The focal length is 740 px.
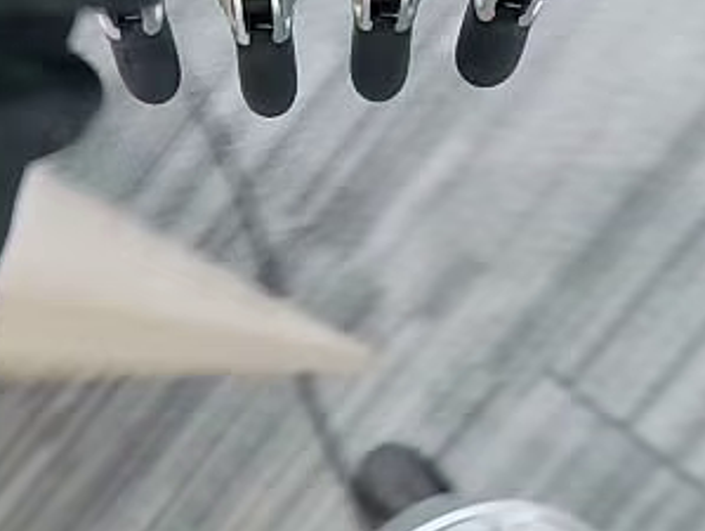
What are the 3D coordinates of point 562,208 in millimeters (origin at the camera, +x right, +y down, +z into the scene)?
(153, -42, 586)

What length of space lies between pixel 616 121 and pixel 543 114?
5.1 centimetres

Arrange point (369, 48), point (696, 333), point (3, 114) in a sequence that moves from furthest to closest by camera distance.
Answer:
point (696, 333), point (369, 48), point (3, 114)

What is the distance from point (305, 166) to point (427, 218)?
0.353 ft

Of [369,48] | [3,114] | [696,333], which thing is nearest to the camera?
[3,114]

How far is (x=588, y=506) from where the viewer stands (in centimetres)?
56.8

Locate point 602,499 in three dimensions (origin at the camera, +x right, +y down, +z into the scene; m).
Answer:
(0.175, 0.167, 0.567)

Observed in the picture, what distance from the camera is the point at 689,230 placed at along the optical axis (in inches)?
22.72

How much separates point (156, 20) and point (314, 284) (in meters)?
0.460

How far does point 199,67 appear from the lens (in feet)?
2.069

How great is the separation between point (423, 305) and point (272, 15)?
440mm

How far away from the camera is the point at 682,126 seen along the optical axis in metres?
0.585

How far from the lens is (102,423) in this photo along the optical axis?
610 millimetres

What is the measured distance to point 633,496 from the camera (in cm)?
56.6

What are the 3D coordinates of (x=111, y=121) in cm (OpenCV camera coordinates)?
(-21.4, -12.9, 63.6)

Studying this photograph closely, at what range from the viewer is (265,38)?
175 millimetres

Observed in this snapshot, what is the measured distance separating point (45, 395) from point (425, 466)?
0.325 metres

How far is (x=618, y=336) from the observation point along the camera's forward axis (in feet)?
1.885

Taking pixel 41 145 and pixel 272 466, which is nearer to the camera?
pixel 41 145

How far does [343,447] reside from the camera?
1.925 ft

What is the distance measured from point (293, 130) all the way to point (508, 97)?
0.169 m

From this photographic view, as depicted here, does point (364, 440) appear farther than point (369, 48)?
Yes
